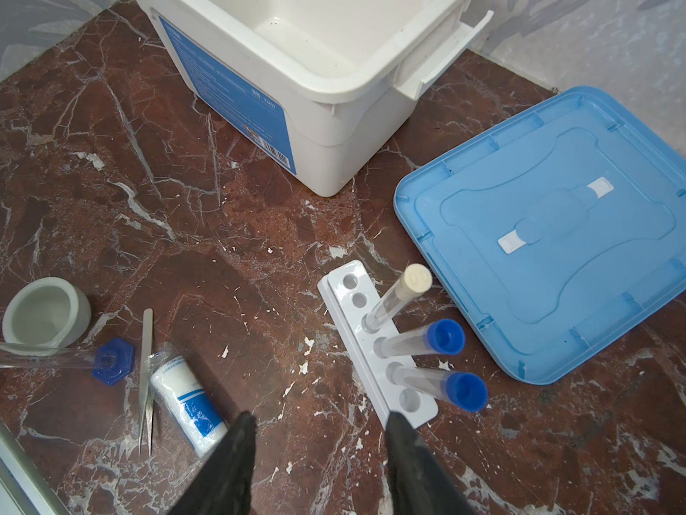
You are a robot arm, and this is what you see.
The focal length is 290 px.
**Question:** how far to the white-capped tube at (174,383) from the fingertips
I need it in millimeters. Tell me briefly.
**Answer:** roughly 219 millimetres

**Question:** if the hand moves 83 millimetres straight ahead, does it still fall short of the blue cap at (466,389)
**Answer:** no

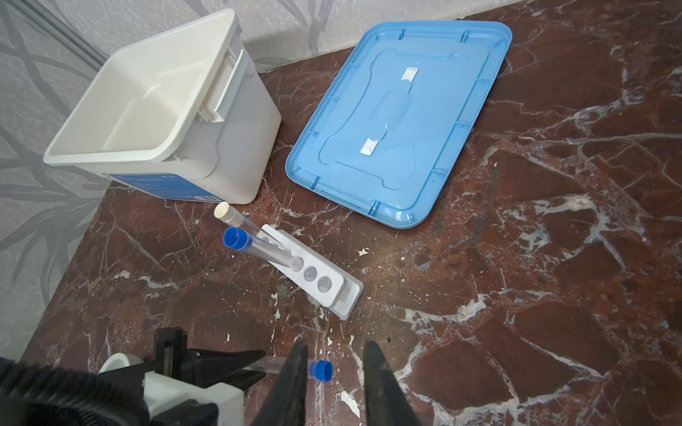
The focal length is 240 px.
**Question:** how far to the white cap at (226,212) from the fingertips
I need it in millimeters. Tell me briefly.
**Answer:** roughly 151 millimetres

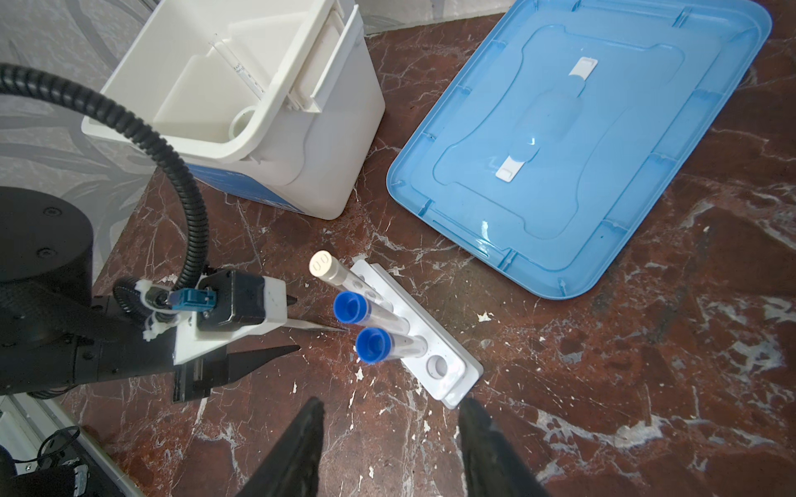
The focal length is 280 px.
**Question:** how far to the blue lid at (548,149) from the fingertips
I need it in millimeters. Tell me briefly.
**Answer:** roughly 310 millimetres

